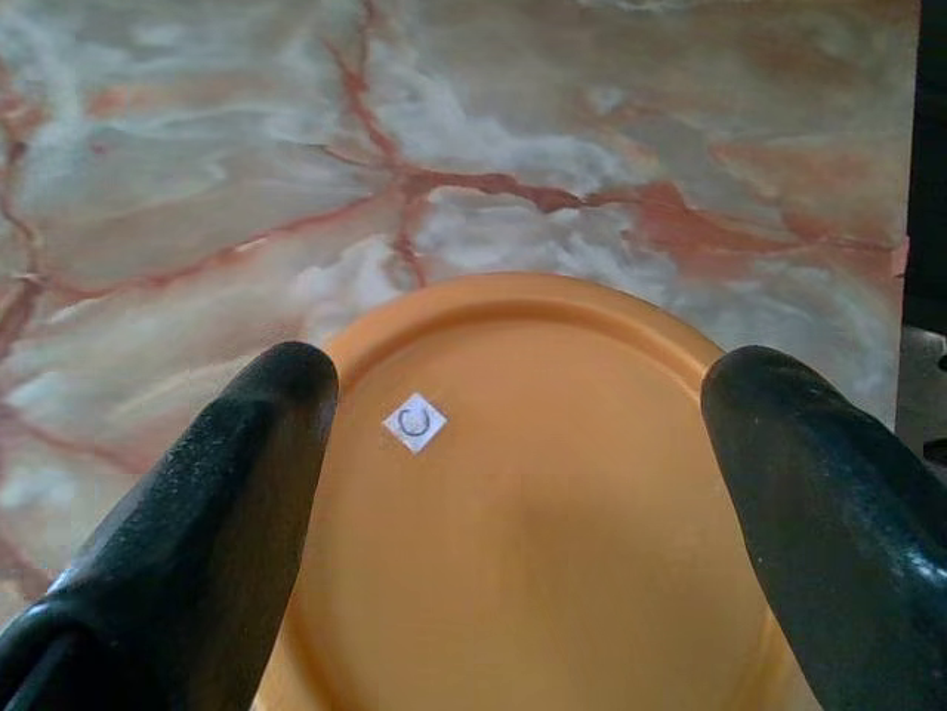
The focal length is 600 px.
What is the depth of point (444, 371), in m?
0.153
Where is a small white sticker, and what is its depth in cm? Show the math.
Position in the image: (415, 424)
Edge pixels: (399, 405), (432, 439)
Span in the image = √((432 - 399)² + (439 - 405)²) = 47 px
Real span ≈ 1.2 cm
Distance from the camera = focal length · real span / span in the image = 600 · 1.2 / 47 = 15.3 cm
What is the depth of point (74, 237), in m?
0.238
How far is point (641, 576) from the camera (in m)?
0.133
